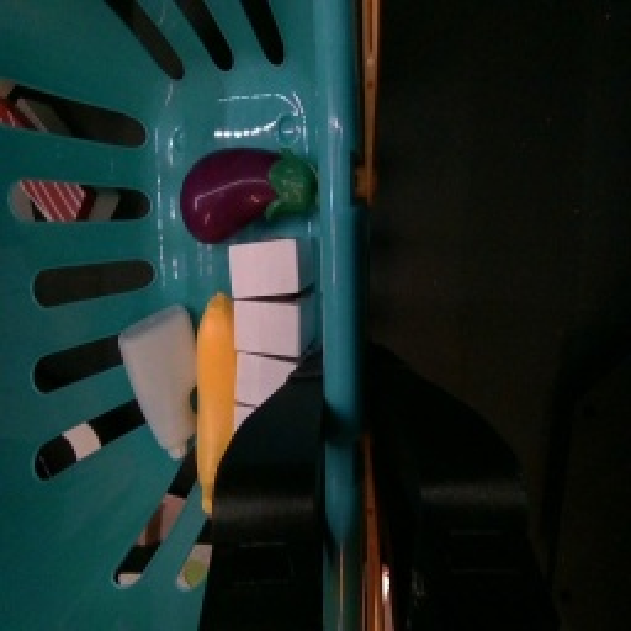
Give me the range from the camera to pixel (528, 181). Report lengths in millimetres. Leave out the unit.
194
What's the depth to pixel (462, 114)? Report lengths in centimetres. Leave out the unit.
19.8
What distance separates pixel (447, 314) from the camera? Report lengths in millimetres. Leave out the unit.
215
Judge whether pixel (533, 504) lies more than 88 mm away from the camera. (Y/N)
Y
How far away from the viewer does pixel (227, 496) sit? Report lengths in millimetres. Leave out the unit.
71
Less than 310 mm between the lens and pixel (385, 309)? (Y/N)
Y
